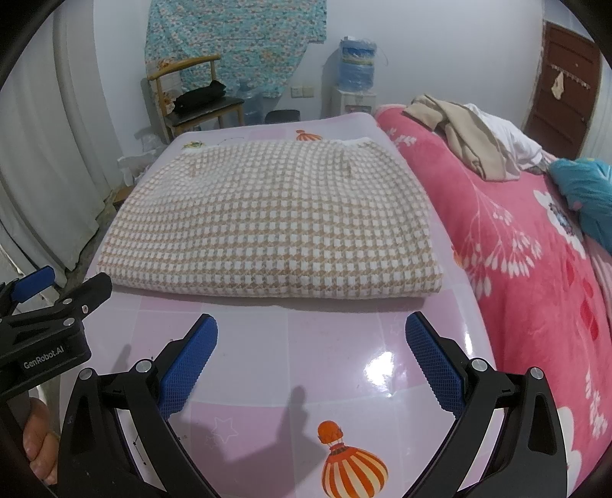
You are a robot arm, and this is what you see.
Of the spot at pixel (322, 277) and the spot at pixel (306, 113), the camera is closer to the spot at pixel (322, 277).
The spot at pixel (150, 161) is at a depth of 1124 mm.
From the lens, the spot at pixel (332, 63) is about 1309 mm away.
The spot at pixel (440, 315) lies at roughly 223 mm from the camera.
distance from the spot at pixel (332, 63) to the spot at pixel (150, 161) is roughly 1431 mm
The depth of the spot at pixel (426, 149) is 407 mm.
